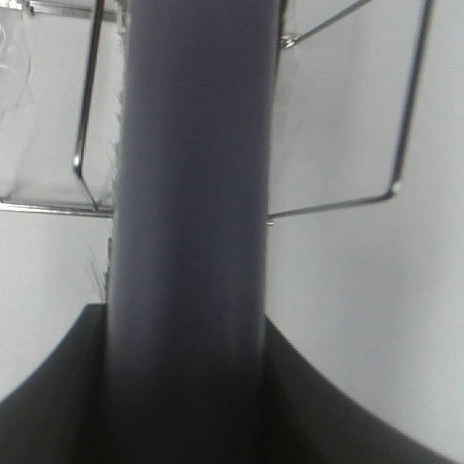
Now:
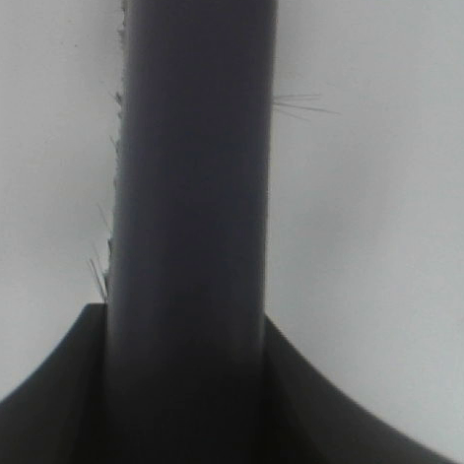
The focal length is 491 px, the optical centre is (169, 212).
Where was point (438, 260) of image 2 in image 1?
out of view
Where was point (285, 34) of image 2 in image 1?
[276, 308]
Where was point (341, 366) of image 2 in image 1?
out of view
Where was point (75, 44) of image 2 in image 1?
hidden
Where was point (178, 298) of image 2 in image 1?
moved
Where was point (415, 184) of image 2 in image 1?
[425, 439]
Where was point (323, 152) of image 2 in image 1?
hidden
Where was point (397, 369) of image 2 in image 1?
out of view
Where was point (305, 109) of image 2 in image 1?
hidden
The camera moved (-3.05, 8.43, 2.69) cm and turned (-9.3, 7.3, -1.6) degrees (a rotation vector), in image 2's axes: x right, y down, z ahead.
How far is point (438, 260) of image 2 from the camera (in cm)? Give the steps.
Same point in image 1: out of view, so can't triangulate
Depth by eye ≈ 25.0 cm
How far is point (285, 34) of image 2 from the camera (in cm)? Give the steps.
Same point in image 1: (276, 308)
Lens distortion: small
Corrected for the turn = (276, 308) rotated by (9.3, -7.3, 1.6) degrees = (209, 228)
Shift in y = 228 − 34 = 194 px
Pixels from centre = 228 − 212 = 16 px
Depth = (focal length × move down − pixels from centre × move ahead) / shift = (491 × 8.43 − 16 × 2.69) / 194 = (4139.13 − 43.04) / 194 = 4096.09 / 194 = 21.1 cm
